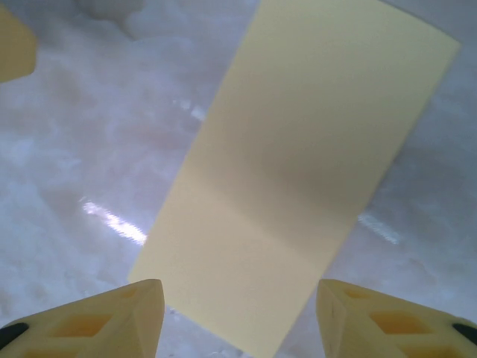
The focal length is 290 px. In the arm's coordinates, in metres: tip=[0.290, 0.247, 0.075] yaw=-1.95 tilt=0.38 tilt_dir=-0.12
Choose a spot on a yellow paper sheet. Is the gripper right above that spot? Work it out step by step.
Yellow paper sheet: pixel (330, 81)
Where the gripper would land: (252, 236)
Gap right in the image: about 0.040 m
Gap up in the image: about 0.081 m
Image right, in the arm's axes = (cos(yaw), sin(yaw)) = (cos(-1.95), sin(-1.95)) = (-0.370, -0.929)
Image up, in the arm's axes = (-sin(yaw), cos(yaw)) = (0.929, -0.370)
Move = gap right * image right + gap up * image up = 0.040 * (-0.370, -0.929) + 0.081 * (0.929, -0.370) = (0.060, -0.067) m
Goal = tip + move = (0.290, 0.247) + (0.060, -0.067) = (0.350, 0.180) m
Distance to move = sqrt(0.060^2 + (-0.067)^2) = 0.090 m
Lined up (within 0.02 m)? 0.090 >= 0.02, so no
